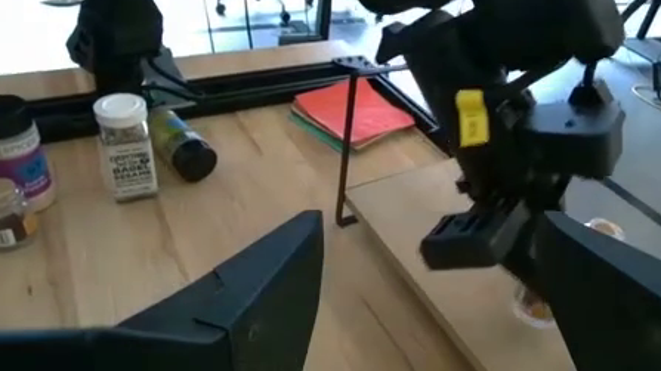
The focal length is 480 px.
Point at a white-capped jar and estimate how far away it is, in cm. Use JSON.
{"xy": [120, 110], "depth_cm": 45.2}
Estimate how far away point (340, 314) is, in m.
0.430
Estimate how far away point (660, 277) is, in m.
0.072
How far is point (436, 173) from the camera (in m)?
0.546
